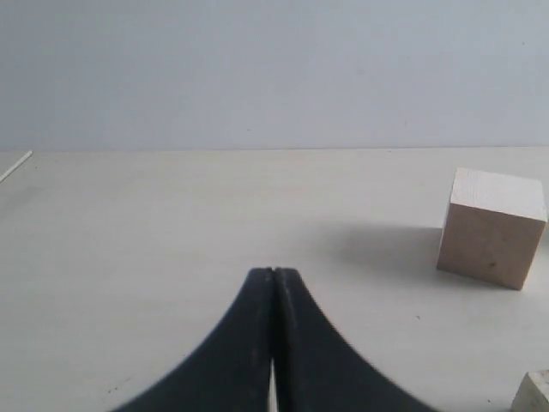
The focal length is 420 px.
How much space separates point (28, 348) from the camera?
0.348 metres

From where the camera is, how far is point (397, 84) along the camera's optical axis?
0.650 metres

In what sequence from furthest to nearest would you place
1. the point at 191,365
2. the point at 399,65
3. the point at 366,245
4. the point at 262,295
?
1. the point at 399,65
2. the point at 366,245
3. the point at 262,295
4. the point at 191,365

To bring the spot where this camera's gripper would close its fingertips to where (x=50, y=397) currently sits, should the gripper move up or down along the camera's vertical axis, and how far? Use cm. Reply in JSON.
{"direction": "down", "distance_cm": 12.1}

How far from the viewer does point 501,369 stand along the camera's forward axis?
32.2 cm

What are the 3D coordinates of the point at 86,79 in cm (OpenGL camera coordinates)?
(-27.7, 15.9, -63.1)

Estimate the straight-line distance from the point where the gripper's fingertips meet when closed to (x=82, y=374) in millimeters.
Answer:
276

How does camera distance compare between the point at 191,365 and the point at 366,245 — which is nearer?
the point at 191,365

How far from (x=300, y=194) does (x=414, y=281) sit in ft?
0.660

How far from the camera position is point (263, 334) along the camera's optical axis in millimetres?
82

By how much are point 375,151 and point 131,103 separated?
391 millimetres

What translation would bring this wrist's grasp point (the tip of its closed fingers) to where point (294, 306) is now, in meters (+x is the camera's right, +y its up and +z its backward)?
(0.003, 0.006, 0.027)

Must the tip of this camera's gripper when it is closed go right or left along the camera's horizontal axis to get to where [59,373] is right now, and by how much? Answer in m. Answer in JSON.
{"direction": "left", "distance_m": 0.165}

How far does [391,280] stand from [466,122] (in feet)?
1.268

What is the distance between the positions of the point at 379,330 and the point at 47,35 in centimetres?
57.9

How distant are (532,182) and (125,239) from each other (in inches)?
17.03

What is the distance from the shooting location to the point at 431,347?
341 mm

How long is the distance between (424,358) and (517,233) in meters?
0.145

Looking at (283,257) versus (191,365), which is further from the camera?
(283,257)

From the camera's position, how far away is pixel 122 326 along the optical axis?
1.203 feet

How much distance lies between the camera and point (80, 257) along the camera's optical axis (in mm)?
453

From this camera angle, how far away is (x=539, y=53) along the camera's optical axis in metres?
0.632

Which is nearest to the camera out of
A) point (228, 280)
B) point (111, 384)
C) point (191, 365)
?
point (191, 365)

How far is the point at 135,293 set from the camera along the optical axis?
40.3 cm

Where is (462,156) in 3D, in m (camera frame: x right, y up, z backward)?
(0.295, 0.047, -0.661)

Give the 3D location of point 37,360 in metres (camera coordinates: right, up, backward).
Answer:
(-0.187, -0.137, -0.337)

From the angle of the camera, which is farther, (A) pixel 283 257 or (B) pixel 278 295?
(A) pixel 283 257
